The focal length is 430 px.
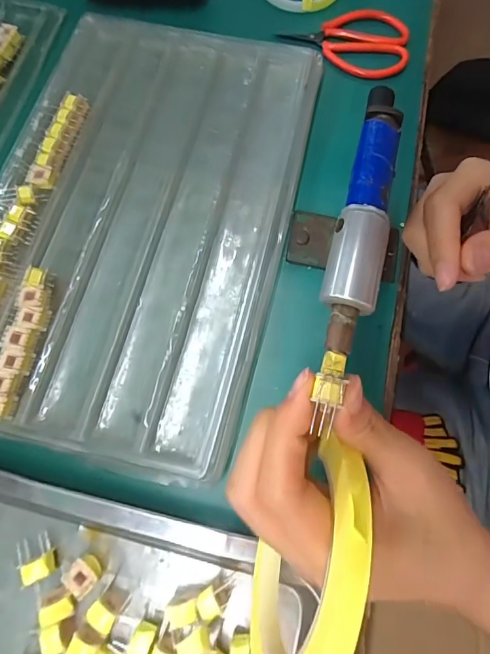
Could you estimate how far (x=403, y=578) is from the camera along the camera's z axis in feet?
0.63

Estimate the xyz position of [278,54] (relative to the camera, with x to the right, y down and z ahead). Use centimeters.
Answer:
(2.8, -22.9, 32.1)

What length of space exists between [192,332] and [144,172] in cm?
12.9

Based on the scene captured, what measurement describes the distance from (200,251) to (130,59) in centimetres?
19.0

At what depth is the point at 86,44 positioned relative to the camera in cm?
34.1

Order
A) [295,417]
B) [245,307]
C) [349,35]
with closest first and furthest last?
[295,417] → [245,307] → [349,35]

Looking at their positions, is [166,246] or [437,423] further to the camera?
[437,423]

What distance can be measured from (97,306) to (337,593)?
223mm

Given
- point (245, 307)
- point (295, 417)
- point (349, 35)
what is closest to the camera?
point (295, 417)

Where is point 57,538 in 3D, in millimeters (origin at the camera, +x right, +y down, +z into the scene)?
(-105, 115, 299)

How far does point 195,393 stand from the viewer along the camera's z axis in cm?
29.6

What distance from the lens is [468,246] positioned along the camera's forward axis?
0.20 metres

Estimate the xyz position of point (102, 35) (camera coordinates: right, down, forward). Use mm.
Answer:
(-120, -250, 343)

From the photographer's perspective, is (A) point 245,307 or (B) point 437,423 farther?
(B) point 437,423

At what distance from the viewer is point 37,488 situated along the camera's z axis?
0.919ft

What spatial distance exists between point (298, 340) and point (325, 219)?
95 mm

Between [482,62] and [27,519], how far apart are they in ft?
2.47

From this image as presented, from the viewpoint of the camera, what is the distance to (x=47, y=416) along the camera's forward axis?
0.30 metres

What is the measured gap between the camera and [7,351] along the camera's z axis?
296 mm

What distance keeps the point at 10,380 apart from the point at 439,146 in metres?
0.61

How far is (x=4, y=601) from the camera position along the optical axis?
0.30 metres

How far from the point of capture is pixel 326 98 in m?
0.35

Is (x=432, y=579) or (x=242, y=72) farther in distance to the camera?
(x=242, y=72)
